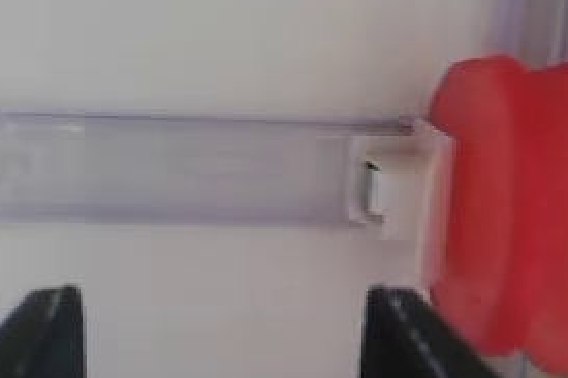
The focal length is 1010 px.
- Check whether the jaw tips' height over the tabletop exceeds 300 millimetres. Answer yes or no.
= No
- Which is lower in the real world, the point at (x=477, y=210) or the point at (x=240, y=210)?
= point at (x=240, y=210)
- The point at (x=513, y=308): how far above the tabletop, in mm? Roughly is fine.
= 80
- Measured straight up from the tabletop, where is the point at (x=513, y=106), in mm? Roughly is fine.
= 69
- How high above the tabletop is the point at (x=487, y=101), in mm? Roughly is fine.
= 58
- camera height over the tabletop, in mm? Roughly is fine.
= 301
